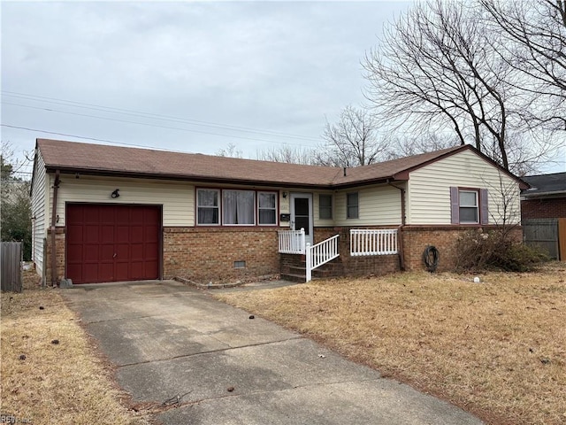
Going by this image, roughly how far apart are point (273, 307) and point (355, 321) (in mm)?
1903

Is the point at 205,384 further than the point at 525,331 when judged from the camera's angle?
No

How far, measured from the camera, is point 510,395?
13.6ft

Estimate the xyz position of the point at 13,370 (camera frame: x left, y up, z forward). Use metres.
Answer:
(2.90, -1.70, 4.70)

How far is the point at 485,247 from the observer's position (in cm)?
1457

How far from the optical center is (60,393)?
162 inches

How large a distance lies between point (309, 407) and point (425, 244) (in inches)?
443

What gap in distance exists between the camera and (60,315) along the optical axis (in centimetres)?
754

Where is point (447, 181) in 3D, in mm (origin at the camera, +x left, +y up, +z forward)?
(-5620, 1040, 14891)

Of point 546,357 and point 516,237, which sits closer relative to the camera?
point 546,357

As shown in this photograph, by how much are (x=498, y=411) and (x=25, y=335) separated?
596cm

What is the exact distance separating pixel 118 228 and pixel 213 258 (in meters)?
2.92

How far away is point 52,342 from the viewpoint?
579 centimetres

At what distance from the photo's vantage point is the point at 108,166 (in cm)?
1182

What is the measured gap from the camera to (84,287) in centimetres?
1129

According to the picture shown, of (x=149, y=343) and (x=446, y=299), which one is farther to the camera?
(x=446, y=299)

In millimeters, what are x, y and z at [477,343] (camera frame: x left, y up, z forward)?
(-2591, -1753, 5832)

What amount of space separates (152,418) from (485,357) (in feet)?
12.7

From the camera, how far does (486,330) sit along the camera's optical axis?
6523mm

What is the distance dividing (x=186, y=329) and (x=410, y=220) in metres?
9.16

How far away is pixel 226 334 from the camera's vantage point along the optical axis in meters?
6.54

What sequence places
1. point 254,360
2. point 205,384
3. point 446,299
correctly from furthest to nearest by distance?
point 446,299 > point 254,360 > point 205,384

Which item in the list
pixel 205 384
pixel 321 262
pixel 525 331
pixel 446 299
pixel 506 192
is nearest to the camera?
pixel 205 384
